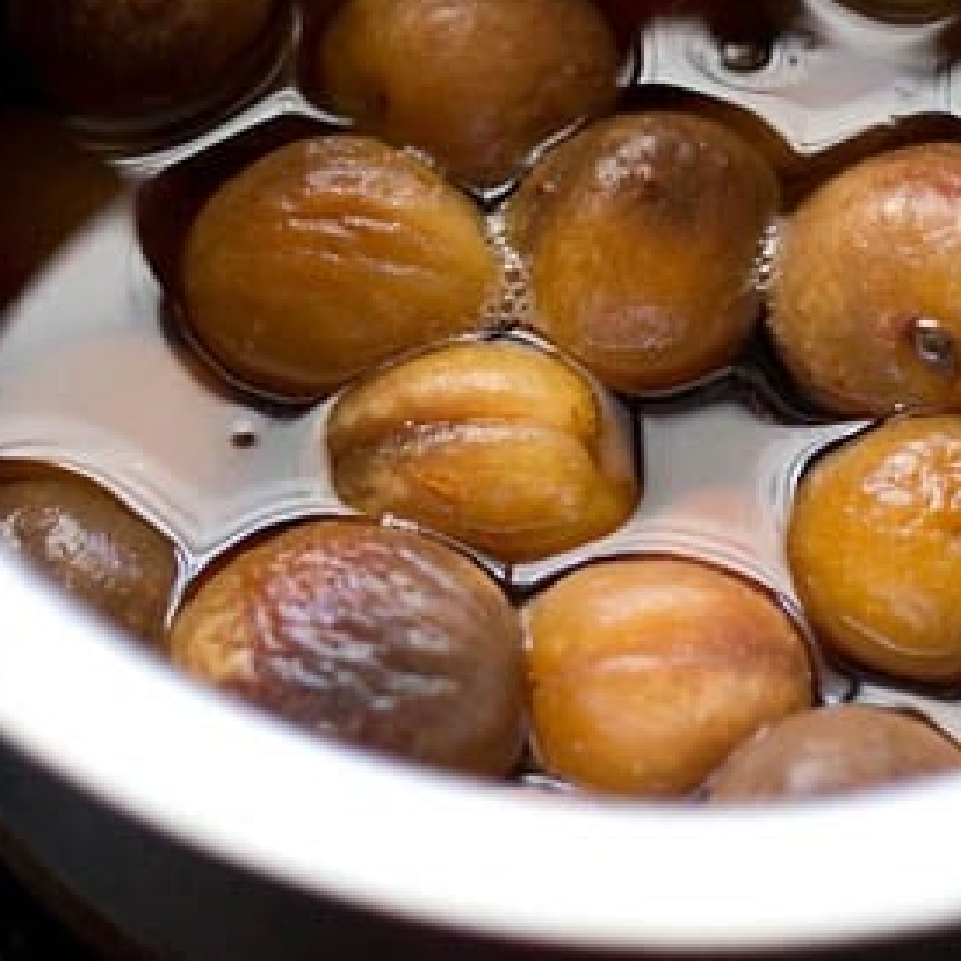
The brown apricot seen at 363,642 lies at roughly 17.7 inches from the camera.
